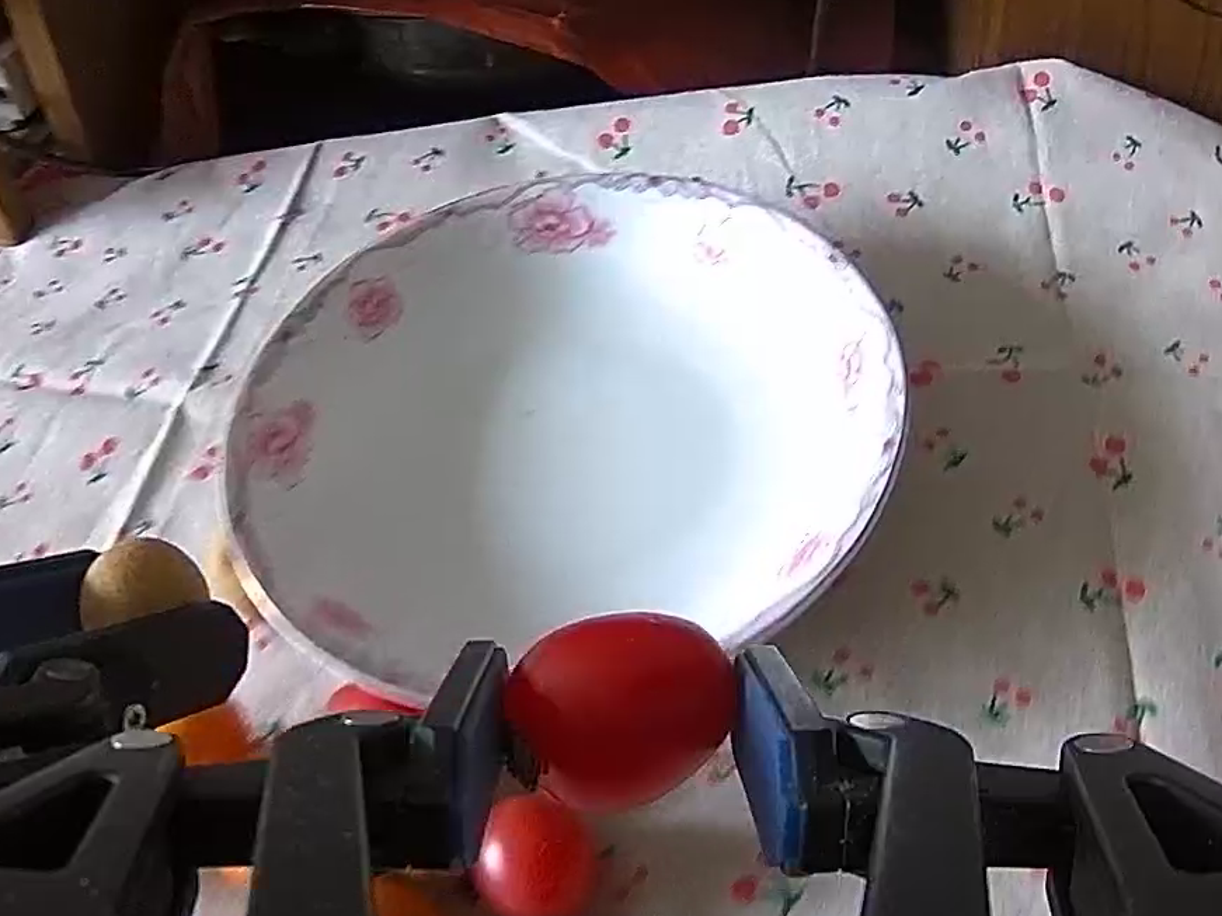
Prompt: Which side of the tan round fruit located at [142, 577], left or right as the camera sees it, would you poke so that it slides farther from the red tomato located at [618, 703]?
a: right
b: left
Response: a

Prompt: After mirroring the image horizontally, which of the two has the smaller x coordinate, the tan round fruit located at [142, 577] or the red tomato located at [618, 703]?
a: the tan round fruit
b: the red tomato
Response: b

